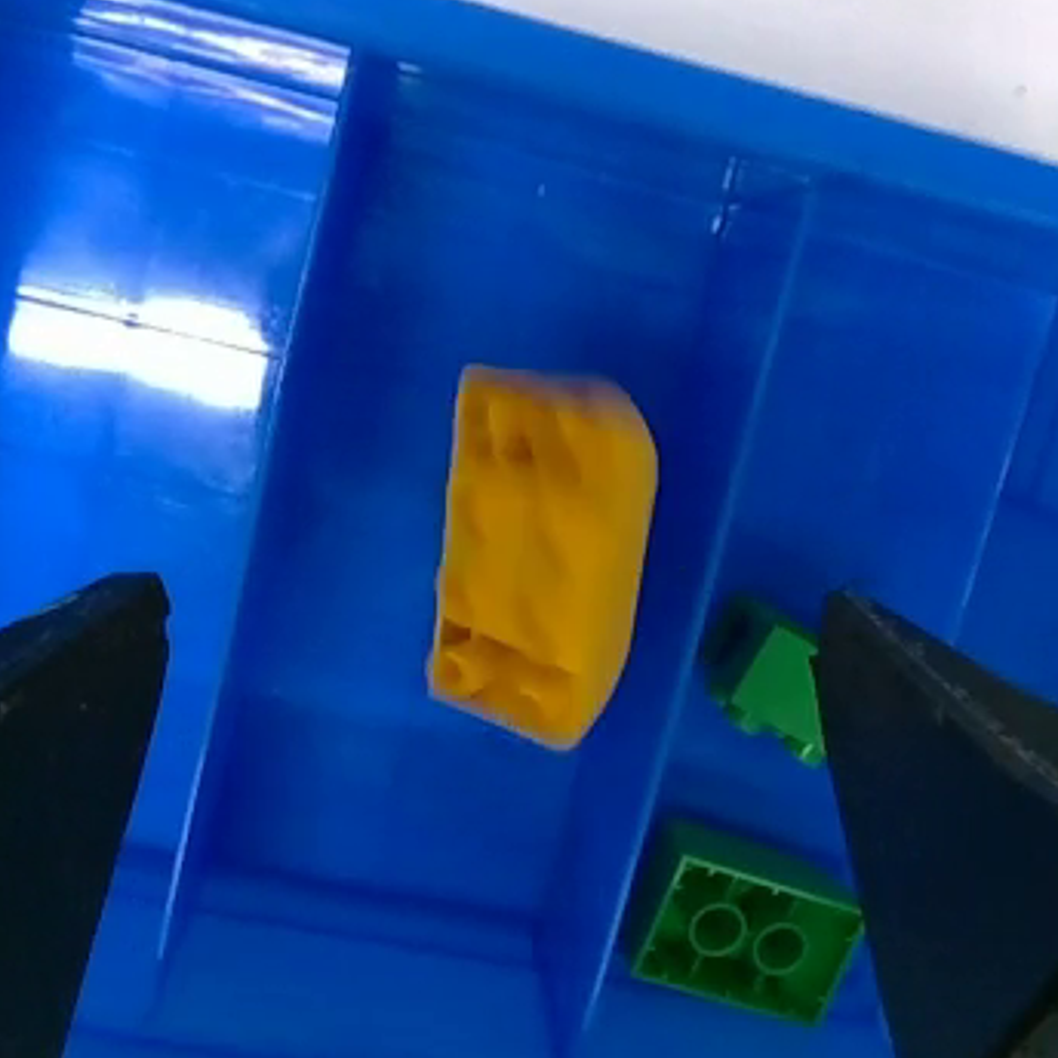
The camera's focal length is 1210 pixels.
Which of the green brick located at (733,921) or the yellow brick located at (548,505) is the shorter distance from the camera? The yellow brick
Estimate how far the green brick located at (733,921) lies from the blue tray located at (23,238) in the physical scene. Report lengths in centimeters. 22 cm
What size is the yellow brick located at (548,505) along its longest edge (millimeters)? 67 mm
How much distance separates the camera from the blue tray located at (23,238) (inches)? 10 in
